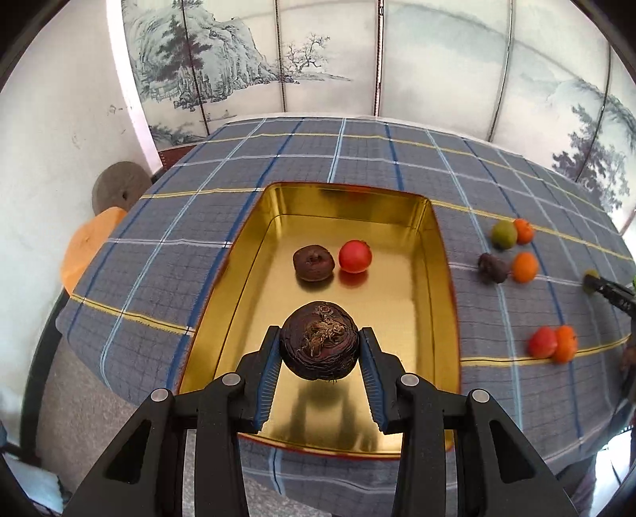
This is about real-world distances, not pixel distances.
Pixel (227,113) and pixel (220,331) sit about 132.8 centimetres from each other.
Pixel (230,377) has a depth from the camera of 7.6 centimetres.
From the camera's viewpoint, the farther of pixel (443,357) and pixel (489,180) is pixel (489,180).
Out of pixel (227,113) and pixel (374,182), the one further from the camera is pixel (227,113).
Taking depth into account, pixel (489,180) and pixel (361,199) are 30.8 centimetres apart.
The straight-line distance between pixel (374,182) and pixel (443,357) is 26.0 centimetres.
